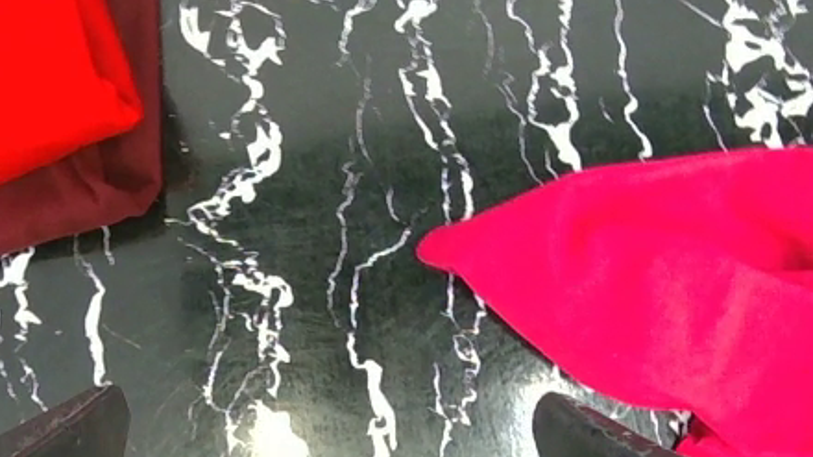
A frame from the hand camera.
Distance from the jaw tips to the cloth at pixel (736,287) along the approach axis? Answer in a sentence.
In the gripper's forward direction, the gap from the tips to the cloth at pixel (736,287) measures 12.9 cm.
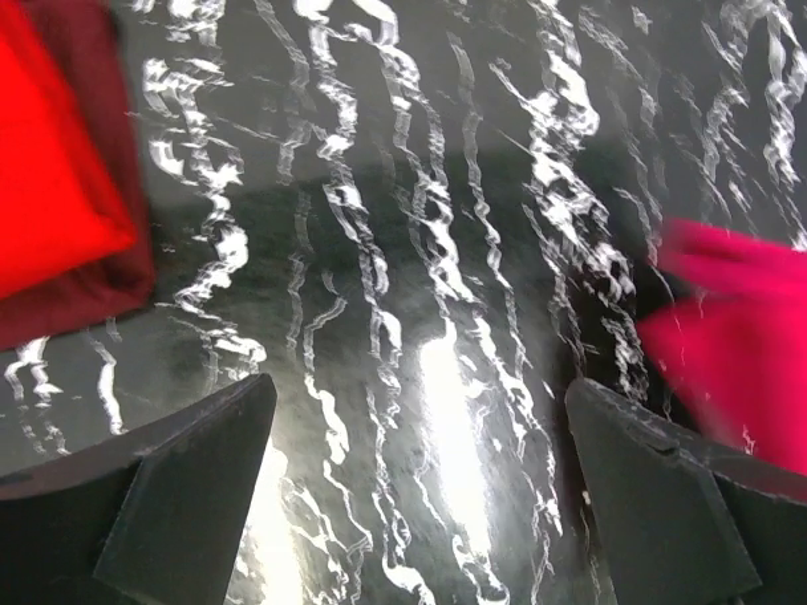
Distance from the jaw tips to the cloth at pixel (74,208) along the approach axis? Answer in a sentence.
In the gripper's forward direction, the gap from the tips to the cloth at pixel (74,208) measures 13.9 cm.
